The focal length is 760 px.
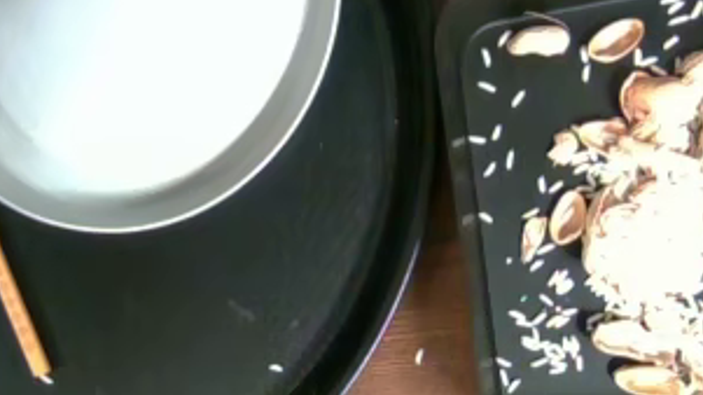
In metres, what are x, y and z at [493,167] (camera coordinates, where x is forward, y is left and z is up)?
(0.301, -0.053, 0.011)

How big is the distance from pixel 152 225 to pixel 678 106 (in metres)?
0.20

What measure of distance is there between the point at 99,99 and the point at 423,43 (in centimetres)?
13.6

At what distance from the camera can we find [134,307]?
12.39 inches

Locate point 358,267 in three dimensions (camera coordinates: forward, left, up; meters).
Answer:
(0.304, -0.002, -0.028)

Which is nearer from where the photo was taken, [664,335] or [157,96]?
[664,335]

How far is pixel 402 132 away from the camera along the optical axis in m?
0.30

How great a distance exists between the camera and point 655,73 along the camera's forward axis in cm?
29.6

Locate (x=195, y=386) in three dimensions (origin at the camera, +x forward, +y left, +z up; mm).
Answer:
(311, 67, -80)

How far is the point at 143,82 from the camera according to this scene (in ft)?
1.03

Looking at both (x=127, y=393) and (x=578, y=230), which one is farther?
(x=127, y=393)

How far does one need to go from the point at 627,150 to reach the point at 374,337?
11.3 cm

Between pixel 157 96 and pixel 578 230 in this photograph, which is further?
pixel 157 96

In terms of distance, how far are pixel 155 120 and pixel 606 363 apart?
0.20 metres

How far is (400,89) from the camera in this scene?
30.3 cm

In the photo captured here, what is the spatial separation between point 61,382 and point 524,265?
202 mm

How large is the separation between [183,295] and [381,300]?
0.278ft

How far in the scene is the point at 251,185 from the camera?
310 millimetres

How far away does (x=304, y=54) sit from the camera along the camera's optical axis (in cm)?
30.4

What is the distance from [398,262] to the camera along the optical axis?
11.41 inches

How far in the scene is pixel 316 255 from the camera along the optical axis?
0.31m
